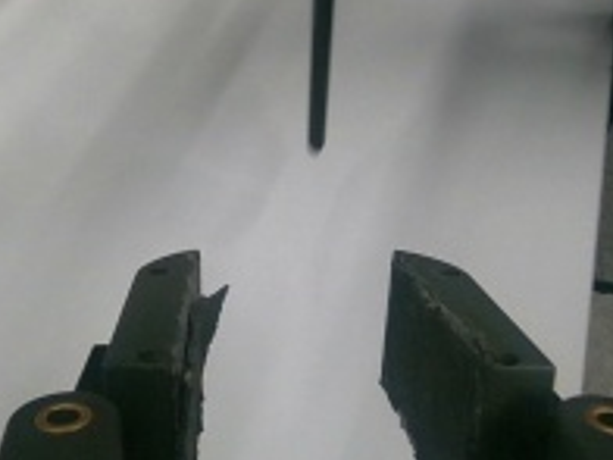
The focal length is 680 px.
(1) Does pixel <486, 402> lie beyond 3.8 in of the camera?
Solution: No
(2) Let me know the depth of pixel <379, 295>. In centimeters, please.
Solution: Approximately 23.7 cm
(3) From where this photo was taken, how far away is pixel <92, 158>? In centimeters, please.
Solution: Approximately 24.5 cm
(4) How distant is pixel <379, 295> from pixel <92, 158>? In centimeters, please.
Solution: Approximately 11.5 cm
